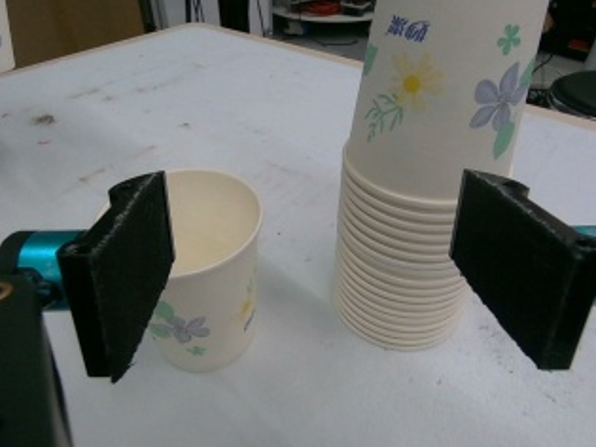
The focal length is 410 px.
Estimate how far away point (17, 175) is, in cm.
35.2
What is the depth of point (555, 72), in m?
2.217
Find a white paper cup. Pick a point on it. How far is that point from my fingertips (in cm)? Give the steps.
Where the fingertips would meet: pixel (312, 243), depth ≈ 11.2 cm
White paper cup: pixel (201, 324), depth ≈ 17.6 cm
Forward = object depth - fingertip depth = 17.6 - 11.2 = 6.4 cm
Right of the fingertips ≈ -4.2 cm
Down from the fingertips ≈ 3.9 cm
Total distance = √(forward² + right² + down²) = √(6.4² + (-4.2)² + 3.9²) = 8.6 cm
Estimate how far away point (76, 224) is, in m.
0.298
